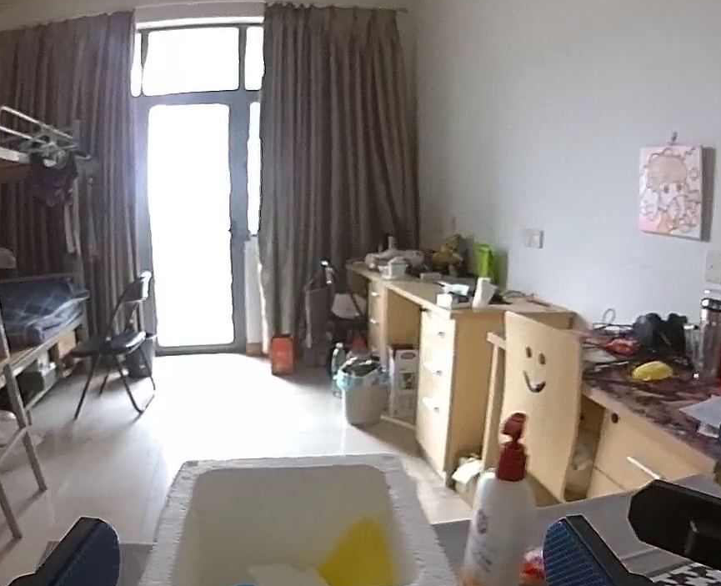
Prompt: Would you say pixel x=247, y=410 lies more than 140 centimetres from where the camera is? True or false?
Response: true

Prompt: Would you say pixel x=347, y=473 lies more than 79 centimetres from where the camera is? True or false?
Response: false

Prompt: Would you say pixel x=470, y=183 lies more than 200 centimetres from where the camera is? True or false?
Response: true

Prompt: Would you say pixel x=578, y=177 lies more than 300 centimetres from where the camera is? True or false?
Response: false

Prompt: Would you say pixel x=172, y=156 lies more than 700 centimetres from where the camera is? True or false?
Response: false

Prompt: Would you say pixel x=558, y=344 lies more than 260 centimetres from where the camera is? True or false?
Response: false

